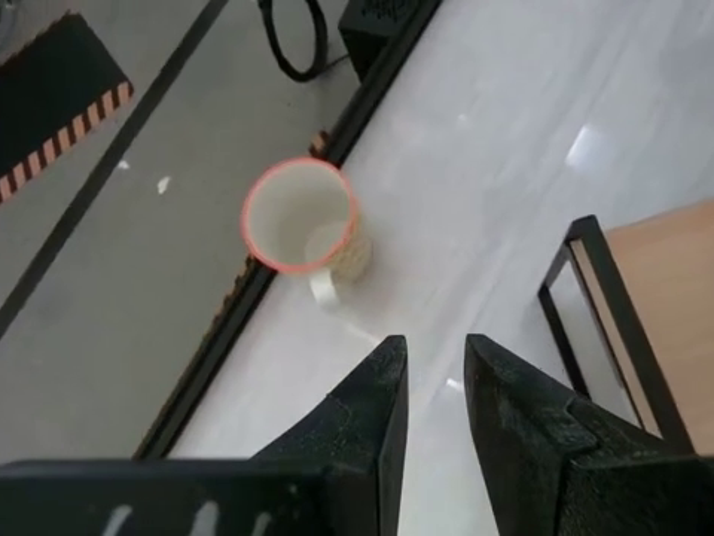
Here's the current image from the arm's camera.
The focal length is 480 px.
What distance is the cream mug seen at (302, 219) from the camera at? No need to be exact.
Around 16in.
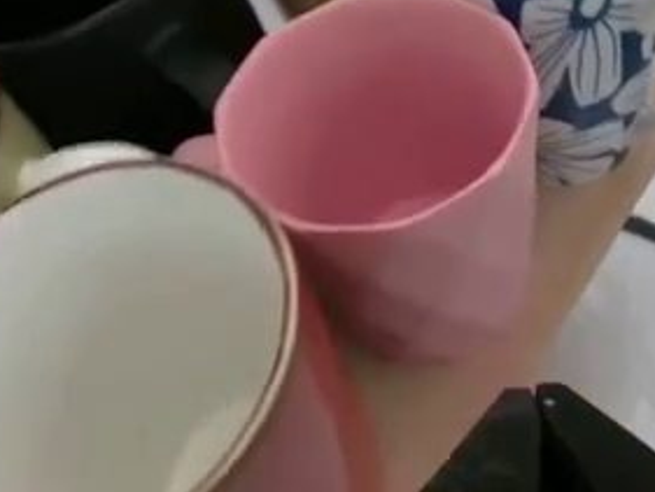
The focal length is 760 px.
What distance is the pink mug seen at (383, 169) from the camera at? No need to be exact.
Around 9in.
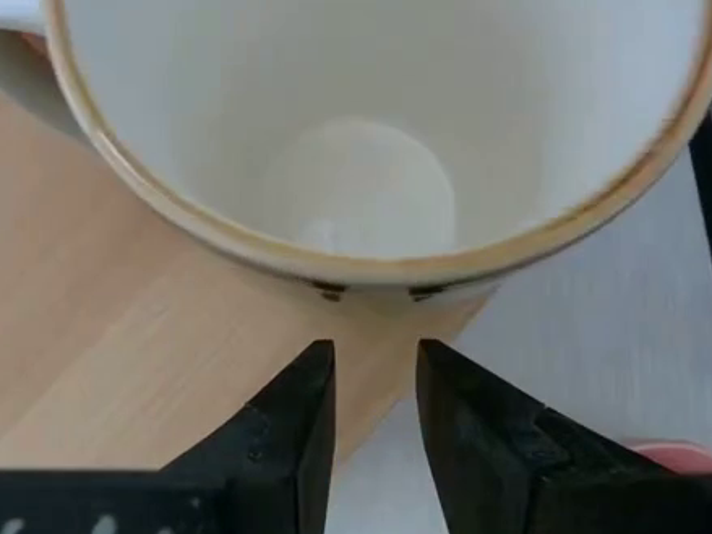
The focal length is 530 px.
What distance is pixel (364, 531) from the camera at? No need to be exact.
Around 11in.
